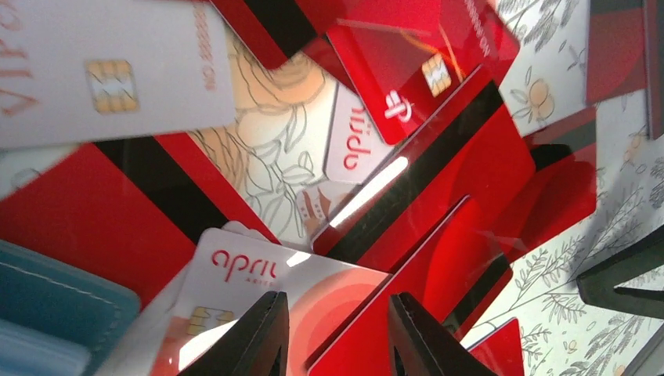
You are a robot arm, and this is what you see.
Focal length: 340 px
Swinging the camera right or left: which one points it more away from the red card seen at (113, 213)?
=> Right
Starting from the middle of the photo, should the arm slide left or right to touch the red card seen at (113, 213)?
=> Left
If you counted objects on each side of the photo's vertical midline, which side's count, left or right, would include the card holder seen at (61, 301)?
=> Left
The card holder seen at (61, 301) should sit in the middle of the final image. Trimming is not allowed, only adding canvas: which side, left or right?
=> Left
